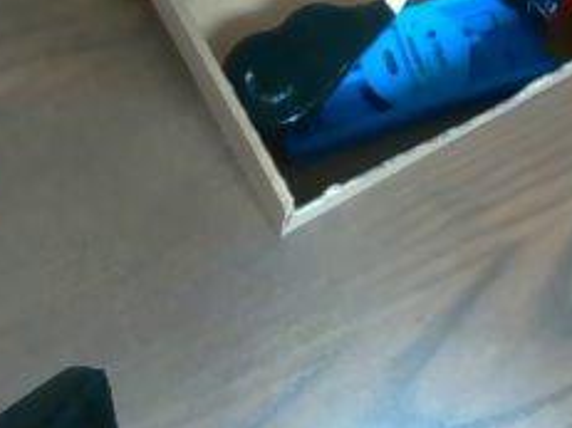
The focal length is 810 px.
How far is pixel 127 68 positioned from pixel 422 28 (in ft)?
0.48

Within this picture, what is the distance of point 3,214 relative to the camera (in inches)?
15.39

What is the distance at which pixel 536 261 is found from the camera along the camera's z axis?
15.56 inches

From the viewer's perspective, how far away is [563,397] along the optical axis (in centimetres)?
38.8

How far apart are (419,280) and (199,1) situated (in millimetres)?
178

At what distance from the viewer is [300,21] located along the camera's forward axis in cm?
36.5

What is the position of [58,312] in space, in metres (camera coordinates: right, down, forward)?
(-0.103, 0.044, 0.386)

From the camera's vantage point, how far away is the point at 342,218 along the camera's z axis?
0.40m

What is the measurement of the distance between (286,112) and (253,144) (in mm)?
71

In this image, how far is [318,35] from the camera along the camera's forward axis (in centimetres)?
36.3

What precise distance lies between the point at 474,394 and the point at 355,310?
6.9 centimetres

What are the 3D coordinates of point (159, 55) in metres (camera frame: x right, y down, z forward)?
(-0.062, -0.079, 0.402)

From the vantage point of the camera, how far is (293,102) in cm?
35.9

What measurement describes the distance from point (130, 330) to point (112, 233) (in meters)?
0.04

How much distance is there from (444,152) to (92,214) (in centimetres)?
17.3

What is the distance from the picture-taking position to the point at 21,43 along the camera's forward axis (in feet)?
1.31

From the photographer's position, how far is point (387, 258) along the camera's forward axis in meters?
0.39

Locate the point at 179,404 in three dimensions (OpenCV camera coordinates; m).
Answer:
(-0.047, 0.086, 0.383)
